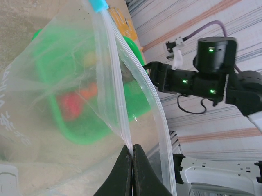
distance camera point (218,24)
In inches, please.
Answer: 25.6 in.
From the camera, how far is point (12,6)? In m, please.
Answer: 0.387 m.
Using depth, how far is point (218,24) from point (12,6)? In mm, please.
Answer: 707 mm.
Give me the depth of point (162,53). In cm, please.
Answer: 81.1 cm.
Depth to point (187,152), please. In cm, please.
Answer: 82.5 cm.
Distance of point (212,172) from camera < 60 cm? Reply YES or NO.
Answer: YES.
